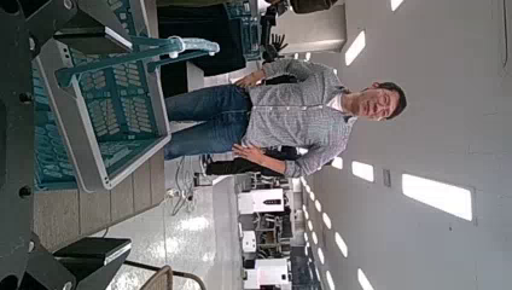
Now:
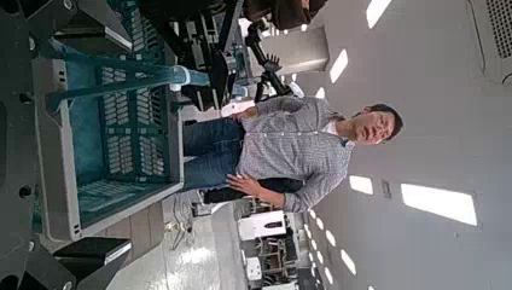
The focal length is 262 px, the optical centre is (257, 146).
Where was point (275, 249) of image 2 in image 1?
[272, 225]
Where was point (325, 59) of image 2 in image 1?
[342, 40]
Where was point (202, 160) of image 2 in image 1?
[209, 128]
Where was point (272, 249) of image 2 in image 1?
[268, 225]
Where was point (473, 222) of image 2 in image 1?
[469, 218]
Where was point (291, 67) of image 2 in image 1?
[306, 45]
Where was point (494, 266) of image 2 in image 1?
[481, 260]
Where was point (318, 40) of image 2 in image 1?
[336, 20]
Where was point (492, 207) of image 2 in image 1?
[489, 204]
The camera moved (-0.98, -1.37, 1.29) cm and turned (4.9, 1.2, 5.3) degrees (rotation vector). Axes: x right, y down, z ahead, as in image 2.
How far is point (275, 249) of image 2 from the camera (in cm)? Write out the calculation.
Same point in image 1: (272, 225)
Lens distortion: small
With the camera's turn undone = (272, 225) rotated by (-4.9, -1.2, -5.3) degrees = (275, 248)
Shift in y = 248 − 249 = -1 px, too small to triangulate
Depth ≈ 734.7 cm
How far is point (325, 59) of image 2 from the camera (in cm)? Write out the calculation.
Same point in image 1: (342, 40)
Lens distortion: small
With the camera's turn undone = (342, 40) rotated by (-4.9, -1.2, -5.3) degrees = (325, 59)
Shift in x = 325 − 325 = 0 px, too small to triangulate
Depth ≈ 569.5 cm
